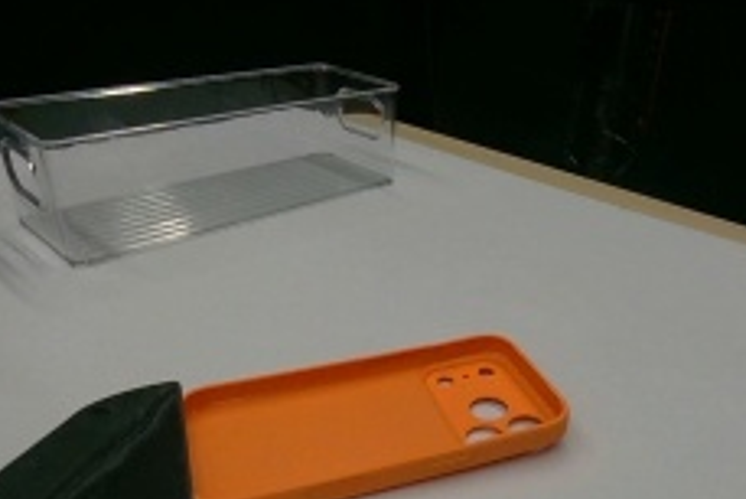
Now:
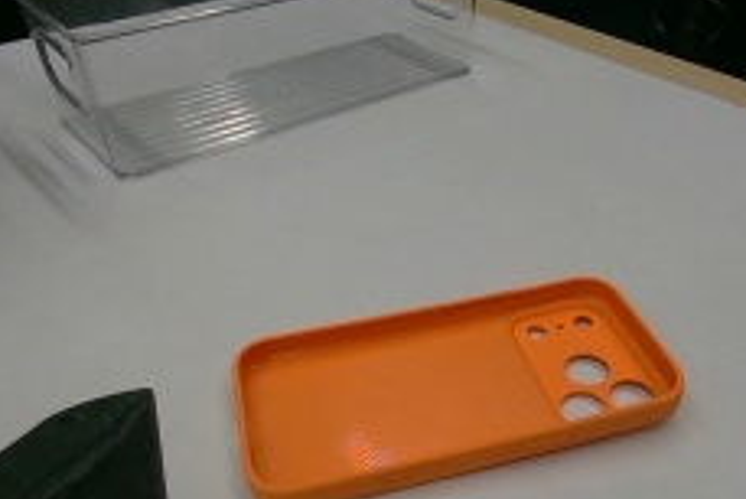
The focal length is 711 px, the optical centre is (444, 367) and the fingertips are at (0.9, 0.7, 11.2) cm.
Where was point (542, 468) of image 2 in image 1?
[447, 485]
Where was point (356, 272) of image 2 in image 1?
[287, 337]
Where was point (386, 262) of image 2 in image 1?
[313, 329]
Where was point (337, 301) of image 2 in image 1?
[269, 360]
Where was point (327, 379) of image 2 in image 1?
[260, 419]
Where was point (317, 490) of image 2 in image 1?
out of view
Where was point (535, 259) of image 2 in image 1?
[446, 325]
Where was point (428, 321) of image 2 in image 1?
[350, 372]
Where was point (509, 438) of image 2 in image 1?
[419, 458]
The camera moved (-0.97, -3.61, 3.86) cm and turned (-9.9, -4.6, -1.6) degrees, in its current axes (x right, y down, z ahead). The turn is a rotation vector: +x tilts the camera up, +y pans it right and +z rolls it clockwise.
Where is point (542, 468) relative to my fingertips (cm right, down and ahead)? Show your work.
Match in image 1: (447, 485)
Lens distortion: small
Without the rotation = (447, 485) rotated by (9.9, 4.6, 1.6) degrees = (502, 362)
Parallax in y = 362 - 468 = -106 px
Pixels from centre = 362 - 367 = -5 px
Depth = (focal length * move down - pixels from centre * move ahead) / parallax = (711 * (-3.61) - (-5) * 3.86) / (-106) = (-2566.71 - (-19.3)) / (-106) = -2547.41 / (-106) = 24.0 cm
Right of the camera = (x - centre x) * depth / focal length = (542 - 444) * 24.0 / 711 = 3.3 cm
Down from the camera = (y - centre y) * depth / focal length = (468 - 367) * 24.0 / 711 = 3.4 cm
From the fingertips = (right, down, depth) - fingertips = (3.3, 3.4, 24.0) - (0.9, 0.7, 11.2) = (2.4, 2.7, 12.8) cm
Would closing now pinch that exact spot? no
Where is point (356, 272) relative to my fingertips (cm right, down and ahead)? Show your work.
Match in image 1: (287, 337)
Lens distortion: small
Without the rotation = (287, 337) rotated by (9.9, 4.6, 1.6) degrees = (346, 209)
Parallax in y = 209 - 272 = -63 px
Pixels from centre = 209 - 367 = -158 px
Depth = (focal length * move down - pixels from centre * move ahead) / parallax = (711 * (-3.61) - (-158) * 3.86) / (-63) = (-2566.71 - (-609.88)) / (-63) = -1956.83 / (-63) = 31.1 cm
Right of the camera = (x - centre x) * depth / focal length = (356 - 444) * 31.1 / 711 = -3.8 cm
Down from the camera = (y - centre y) * depth / focal length = (272 - 367) * 31.1 / 711 = -4.2 cm
From the fingertips = (right, down, depth) - fingertips = (-3.8, -4.2, 31.1) - (0.9, 0.7, 11.2) = (-4.7, -4.9, 19.9) cm
Would closing now pinch that exact spot? no
